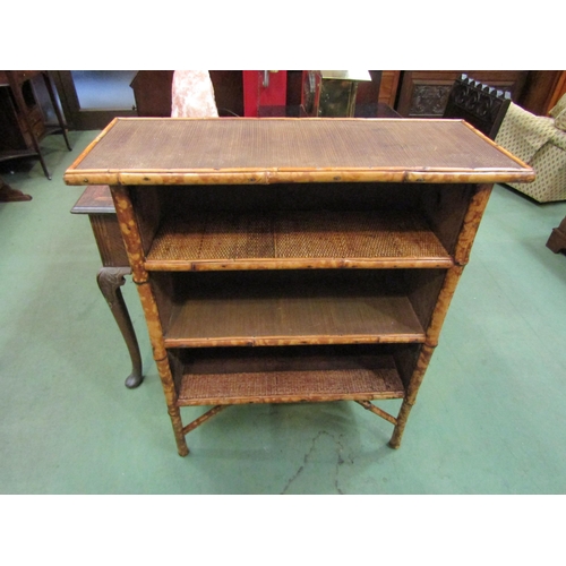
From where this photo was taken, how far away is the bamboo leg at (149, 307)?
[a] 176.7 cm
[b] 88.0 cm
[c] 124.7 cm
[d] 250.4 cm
[c]
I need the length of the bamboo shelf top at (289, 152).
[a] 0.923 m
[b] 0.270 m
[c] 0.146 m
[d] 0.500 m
[a]
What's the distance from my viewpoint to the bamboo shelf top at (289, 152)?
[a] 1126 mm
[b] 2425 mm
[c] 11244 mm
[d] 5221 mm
[a]
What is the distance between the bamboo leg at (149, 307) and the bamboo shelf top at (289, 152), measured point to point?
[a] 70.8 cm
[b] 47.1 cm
[b]
